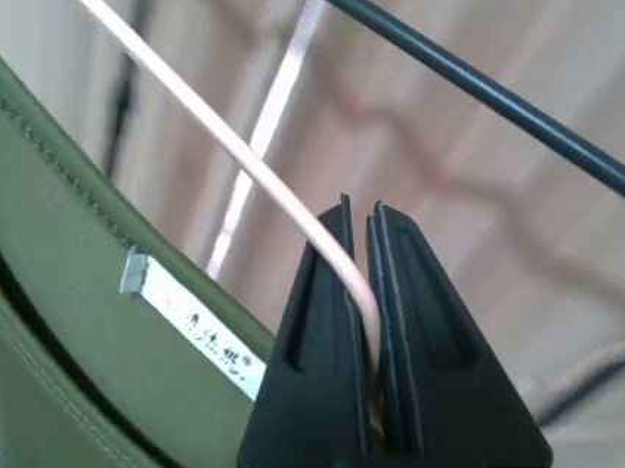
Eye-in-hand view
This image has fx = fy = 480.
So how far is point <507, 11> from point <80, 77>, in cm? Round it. 75
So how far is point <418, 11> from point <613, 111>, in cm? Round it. 27
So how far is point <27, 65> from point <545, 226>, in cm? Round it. 99
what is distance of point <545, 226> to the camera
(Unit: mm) 658
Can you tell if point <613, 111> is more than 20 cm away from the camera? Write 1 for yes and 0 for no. 1
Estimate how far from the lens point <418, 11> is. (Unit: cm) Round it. 60
